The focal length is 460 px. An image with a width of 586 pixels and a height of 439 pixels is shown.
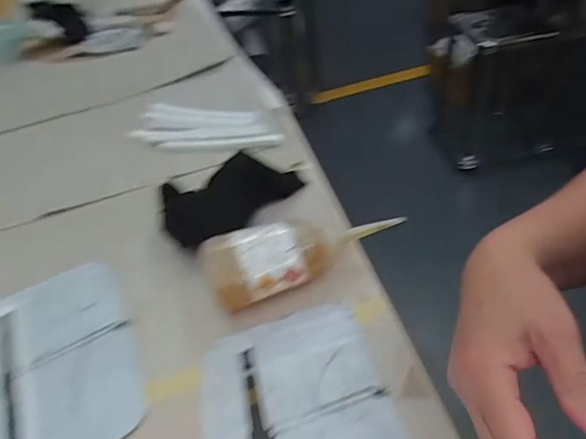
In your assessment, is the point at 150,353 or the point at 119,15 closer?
the point at 150,353

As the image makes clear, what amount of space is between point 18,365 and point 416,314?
1.66 meters

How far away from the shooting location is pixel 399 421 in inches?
12.34

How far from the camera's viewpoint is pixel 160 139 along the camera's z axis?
0.62m

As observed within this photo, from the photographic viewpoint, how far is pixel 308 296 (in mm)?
412

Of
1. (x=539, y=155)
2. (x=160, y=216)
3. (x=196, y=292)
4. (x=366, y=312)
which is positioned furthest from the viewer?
(x=539, y=155)

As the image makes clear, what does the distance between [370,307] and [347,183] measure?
4.247 ft

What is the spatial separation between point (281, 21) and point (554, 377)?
1.62 meters

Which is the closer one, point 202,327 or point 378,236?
point 202,327

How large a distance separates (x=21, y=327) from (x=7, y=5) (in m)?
0.79

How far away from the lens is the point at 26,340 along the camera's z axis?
17.19 inches

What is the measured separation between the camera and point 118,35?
0.88 metres

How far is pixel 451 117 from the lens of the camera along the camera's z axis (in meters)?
1.75

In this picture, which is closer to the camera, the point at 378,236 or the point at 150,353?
the point at 150,353

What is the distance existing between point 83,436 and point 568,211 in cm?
38.1

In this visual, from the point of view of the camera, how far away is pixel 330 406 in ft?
1.10

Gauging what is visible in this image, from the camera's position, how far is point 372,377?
342 mm

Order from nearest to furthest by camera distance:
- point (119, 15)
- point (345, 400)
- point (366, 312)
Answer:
point (345, 400) → point (366, 312) → point (119, 15)

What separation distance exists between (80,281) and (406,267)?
4.906ft

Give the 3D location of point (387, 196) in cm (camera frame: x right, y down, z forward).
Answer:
(35.4, -8.1, 163.6)

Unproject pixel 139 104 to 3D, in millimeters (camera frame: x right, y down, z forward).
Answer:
(-206, -159, 681)

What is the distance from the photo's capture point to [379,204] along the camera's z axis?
65.86 inches

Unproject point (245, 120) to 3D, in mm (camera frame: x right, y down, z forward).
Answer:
(-57, -130, 621)
